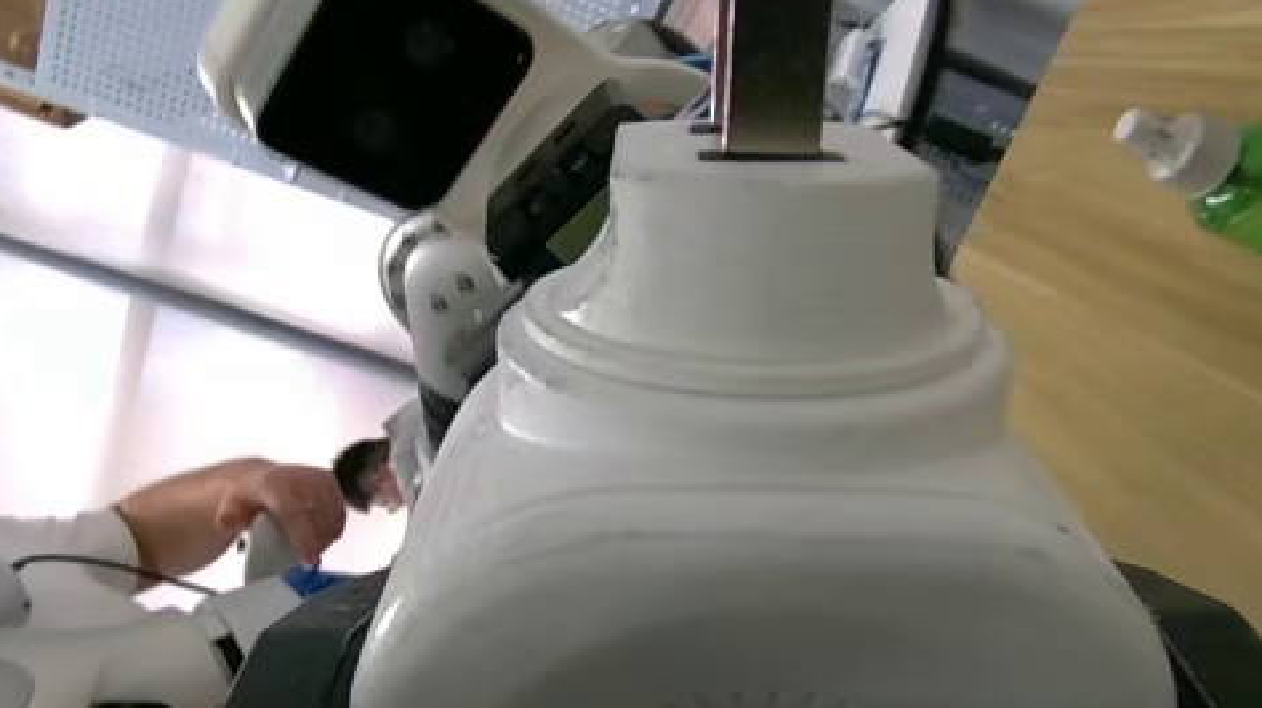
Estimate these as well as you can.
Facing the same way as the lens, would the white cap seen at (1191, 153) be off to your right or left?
right
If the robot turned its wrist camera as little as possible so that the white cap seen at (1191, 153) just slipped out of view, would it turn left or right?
left
